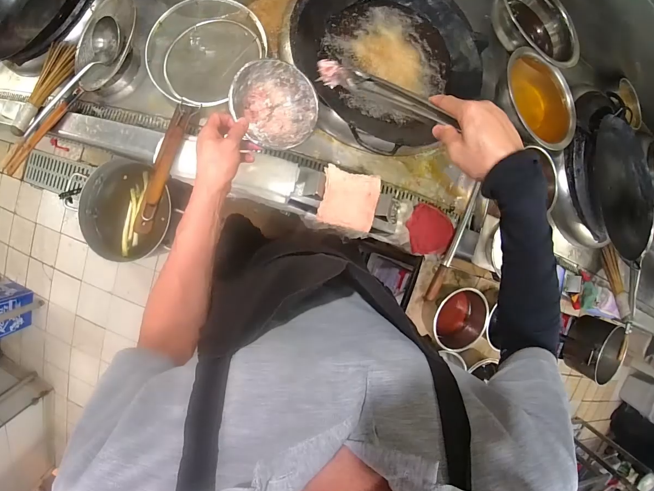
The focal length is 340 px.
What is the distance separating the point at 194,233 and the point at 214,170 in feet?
0.312

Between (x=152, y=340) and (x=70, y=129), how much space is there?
2.188ft

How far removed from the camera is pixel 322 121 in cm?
78.4

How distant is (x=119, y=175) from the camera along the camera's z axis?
0.884 metres

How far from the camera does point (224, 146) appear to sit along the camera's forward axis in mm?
461

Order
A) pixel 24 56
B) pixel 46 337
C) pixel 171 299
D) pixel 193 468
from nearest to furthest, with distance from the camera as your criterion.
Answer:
pixel 193 468 → pixel 171 299 → pixel 24 56 → pixel 46 337

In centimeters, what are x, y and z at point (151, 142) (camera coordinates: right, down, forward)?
(-41.0, -24.7, 69.5)

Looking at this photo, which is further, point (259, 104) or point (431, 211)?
point (431, 211)

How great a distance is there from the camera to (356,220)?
2.427 feet

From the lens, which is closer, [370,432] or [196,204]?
[370,432]

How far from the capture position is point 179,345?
393mm

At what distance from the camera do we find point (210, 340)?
0.300 metres

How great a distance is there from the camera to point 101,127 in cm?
66.5

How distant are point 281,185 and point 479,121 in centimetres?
46.3

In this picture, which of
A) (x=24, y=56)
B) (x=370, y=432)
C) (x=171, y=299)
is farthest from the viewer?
(x=24, y=56)

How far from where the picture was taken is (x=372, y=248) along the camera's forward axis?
1101 mm

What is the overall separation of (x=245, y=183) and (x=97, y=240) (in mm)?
582

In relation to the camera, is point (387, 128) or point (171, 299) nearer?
point (171, 299)

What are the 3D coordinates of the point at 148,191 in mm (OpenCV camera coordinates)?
(-363, -111, 616)

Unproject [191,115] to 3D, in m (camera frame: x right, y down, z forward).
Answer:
(-0.301, -0.297, 0.682)

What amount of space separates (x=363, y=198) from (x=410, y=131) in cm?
19.6

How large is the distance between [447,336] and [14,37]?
139.1cm

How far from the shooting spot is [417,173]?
84.4cm
